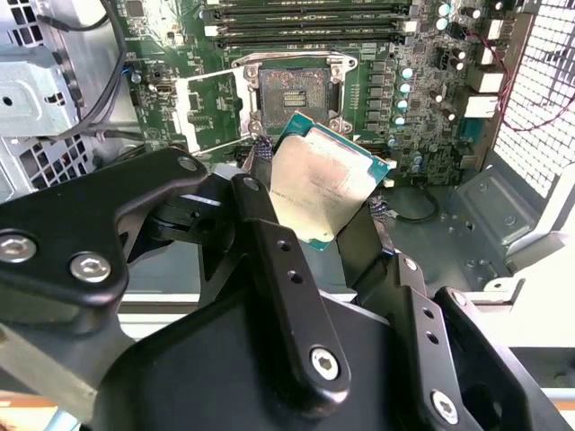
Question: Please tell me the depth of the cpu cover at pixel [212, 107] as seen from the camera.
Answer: 31.4 cm

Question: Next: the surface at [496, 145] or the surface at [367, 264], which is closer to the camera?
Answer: the surface at [367, 264]

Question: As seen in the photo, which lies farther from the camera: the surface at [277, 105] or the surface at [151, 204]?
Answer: the surface at [277, 105]

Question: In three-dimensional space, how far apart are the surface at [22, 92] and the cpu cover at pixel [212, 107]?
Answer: 13.7 cm

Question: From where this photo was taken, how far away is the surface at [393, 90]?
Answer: 30.1 cm

